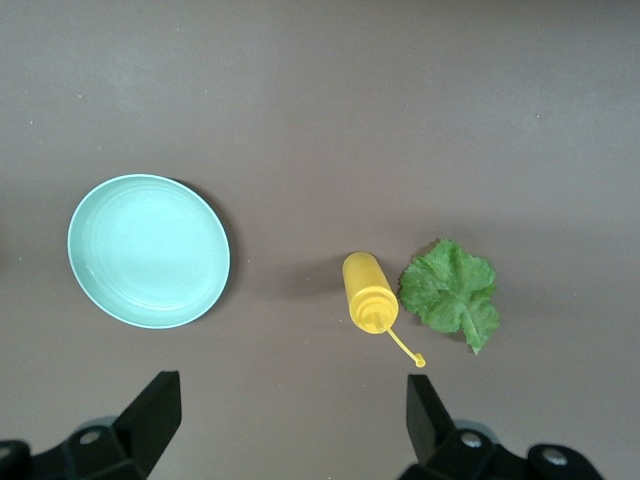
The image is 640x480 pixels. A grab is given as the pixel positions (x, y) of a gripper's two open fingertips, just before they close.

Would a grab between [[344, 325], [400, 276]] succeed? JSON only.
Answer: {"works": true}

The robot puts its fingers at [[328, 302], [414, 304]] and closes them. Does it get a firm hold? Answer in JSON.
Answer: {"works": true}

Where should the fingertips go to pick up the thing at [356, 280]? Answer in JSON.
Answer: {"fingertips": [[339, 311], [403, 290]]}

